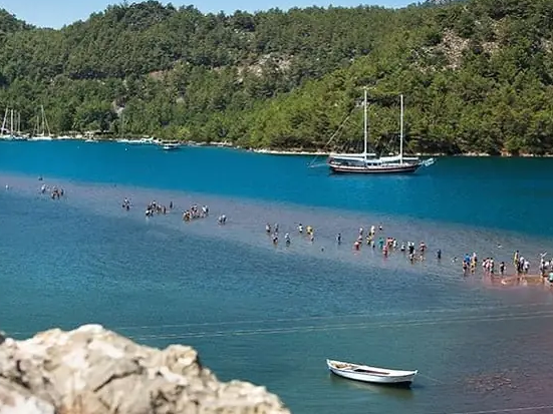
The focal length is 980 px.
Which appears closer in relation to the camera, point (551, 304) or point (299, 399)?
point (299, 399)

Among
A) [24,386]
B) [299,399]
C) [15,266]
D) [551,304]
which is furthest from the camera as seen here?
[15,266]

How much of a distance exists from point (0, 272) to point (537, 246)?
39.4 metres

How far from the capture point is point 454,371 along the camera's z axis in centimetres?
3911

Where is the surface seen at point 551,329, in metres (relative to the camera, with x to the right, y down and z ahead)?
(13.13, 5.85, 46.64)

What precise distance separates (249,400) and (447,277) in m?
55.6

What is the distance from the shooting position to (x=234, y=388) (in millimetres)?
7099

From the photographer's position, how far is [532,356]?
4123 centimetres

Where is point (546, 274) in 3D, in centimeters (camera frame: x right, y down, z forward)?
(1697, 423, 6137)

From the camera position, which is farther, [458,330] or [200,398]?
[458,330]

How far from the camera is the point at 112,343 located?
7.08 metres

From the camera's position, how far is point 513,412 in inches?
1332

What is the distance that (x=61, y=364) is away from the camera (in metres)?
6.90

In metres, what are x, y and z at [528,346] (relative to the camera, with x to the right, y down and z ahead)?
(11.13, 6.16, 43.16)

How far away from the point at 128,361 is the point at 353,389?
97.8 ft

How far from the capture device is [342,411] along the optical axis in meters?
33.7

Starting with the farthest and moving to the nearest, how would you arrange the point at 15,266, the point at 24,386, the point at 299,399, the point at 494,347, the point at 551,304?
the point at 15,266 → the point at 551,304 → the point at 494,347 → the point at 299,399 → the point at 24,386

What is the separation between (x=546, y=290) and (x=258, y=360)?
78.3ft

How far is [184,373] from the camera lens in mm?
7050

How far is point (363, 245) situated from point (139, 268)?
19164mm

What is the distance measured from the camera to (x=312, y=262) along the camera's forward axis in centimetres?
6767

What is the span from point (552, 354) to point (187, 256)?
33.9 m

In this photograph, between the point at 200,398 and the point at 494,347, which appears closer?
the point at 200,398
